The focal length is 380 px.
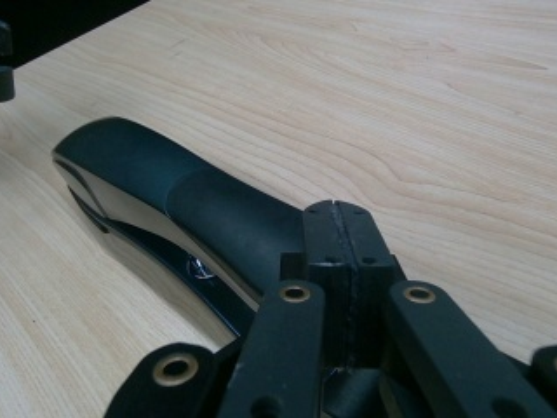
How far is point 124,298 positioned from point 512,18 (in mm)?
391

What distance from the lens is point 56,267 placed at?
0.24 metres

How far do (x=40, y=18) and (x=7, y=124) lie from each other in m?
0.24

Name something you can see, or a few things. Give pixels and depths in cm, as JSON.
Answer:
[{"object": "stapler", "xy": [185, 197], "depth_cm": 17.0}]

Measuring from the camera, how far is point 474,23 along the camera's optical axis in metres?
0.34

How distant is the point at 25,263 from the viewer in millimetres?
243

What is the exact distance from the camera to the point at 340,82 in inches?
12.27

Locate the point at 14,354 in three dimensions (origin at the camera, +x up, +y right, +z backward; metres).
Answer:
(-0.075, -0.135, -0.202)

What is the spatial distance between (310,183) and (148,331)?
0.13 m

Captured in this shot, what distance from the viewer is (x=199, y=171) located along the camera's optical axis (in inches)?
7.14

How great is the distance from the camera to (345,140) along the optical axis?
26.4 centimetres

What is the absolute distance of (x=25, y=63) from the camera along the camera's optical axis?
49.8 cm

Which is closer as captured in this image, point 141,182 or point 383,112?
point 141,182

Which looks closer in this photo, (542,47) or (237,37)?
(542,47)

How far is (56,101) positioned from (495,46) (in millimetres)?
406

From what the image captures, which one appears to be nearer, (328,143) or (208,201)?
(208,201)

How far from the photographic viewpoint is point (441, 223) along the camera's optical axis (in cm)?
20.4

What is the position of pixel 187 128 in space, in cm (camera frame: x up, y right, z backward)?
(6.5, -7.3, -30.7)
